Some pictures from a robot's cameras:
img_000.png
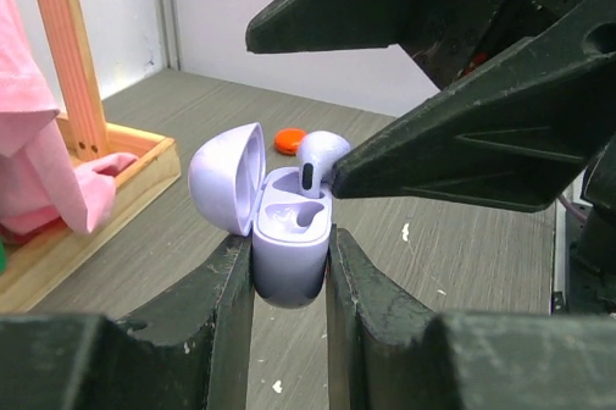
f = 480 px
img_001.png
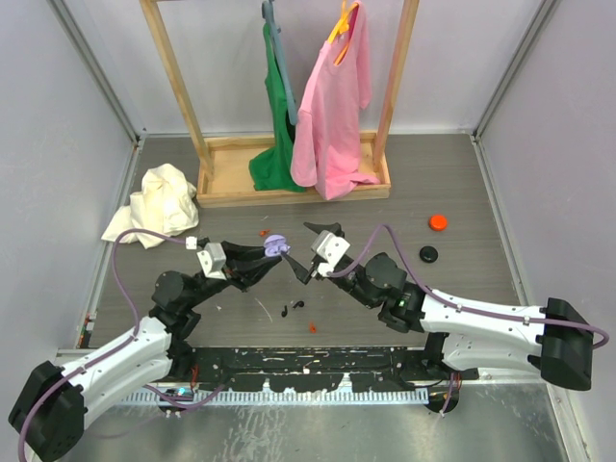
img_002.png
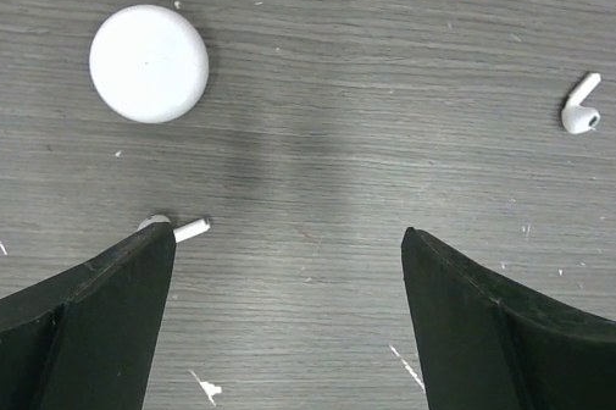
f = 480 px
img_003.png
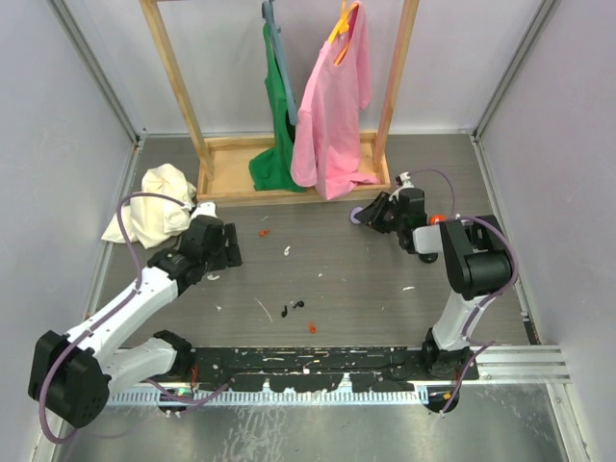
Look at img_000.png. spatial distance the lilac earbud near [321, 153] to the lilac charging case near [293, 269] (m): 0.038
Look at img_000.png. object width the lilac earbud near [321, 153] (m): 0.012
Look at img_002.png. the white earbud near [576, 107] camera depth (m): 0.237
